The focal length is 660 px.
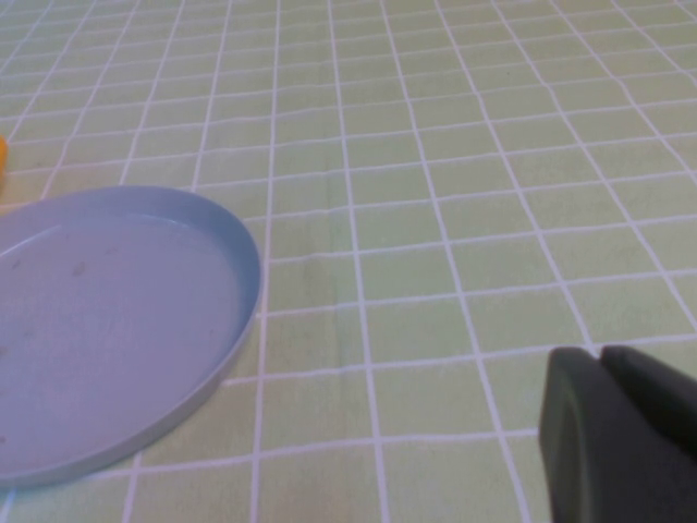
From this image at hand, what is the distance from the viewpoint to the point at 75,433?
287 mm

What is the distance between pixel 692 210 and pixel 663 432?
31.9 centimetres

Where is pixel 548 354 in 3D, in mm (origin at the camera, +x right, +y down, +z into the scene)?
(90, 35, 297)

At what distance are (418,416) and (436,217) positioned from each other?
0.454ft

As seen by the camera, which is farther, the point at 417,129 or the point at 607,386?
the point at 417,129

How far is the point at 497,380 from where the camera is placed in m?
0.289

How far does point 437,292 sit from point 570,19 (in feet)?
1.161

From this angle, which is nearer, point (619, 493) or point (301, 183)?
point (619, 493)

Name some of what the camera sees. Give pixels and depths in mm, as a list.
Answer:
- grey-blue plate (108,327): 333 mm

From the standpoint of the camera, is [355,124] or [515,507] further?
[355,124]

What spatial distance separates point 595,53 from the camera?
0.512 m

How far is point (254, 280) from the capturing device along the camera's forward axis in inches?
13.31

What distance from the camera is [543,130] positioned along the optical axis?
43.7cm

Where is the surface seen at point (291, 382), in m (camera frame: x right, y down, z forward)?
(-0.025, 0.048, 0.298)

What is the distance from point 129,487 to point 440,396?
133mm

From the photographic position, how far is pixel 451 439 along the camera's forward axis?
0.884 feet

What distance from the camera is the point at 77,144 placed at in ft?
1.574

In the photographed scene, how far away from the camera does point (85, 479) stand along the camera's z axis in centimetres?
27.2
